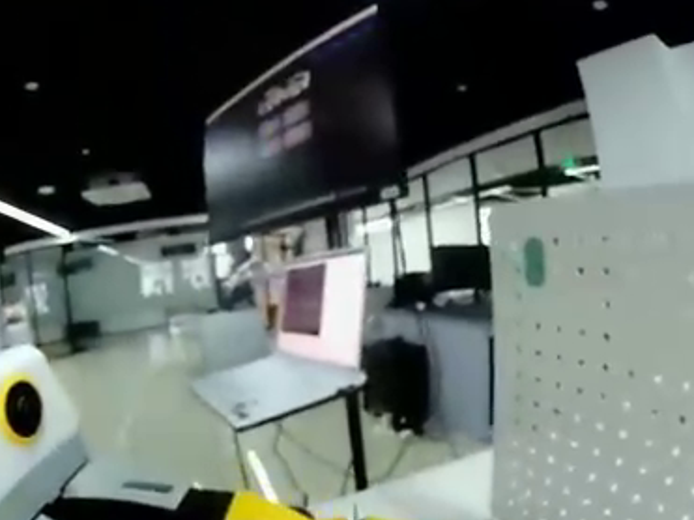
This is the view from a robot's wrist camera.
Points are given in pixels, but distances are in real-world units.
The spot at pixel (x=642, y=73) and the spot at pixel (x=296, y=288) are two hundred sixty-five centimetres apart.
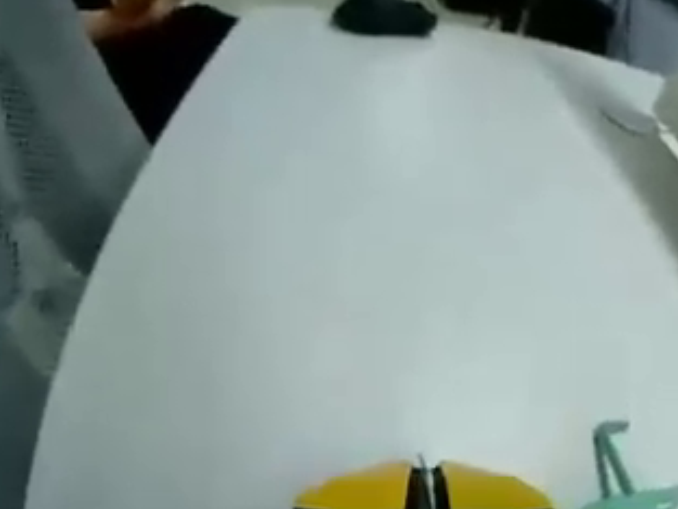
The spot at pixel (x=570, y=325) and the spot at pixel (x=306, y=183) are fourteen centimetres apart.
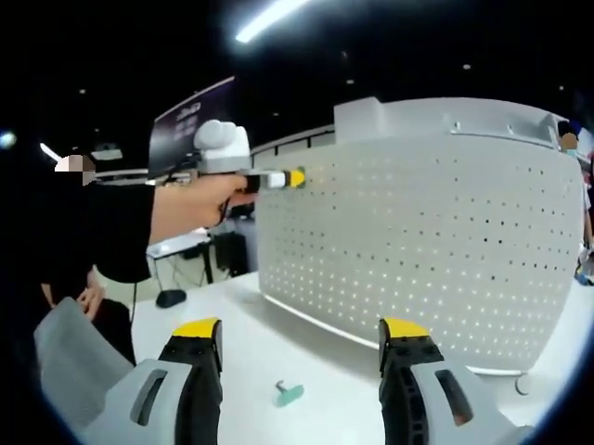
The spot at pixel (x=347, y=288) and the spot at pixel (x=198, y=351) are thirty-one centimetres apart.
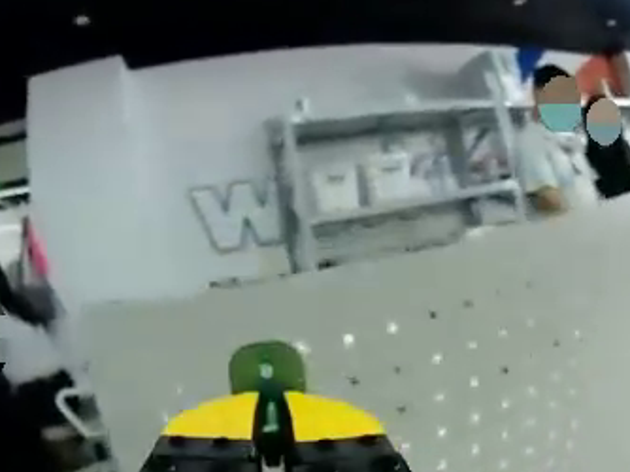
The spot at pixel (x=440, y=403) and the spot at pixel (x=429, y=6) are two hundred ninety-seven centimetres apart.
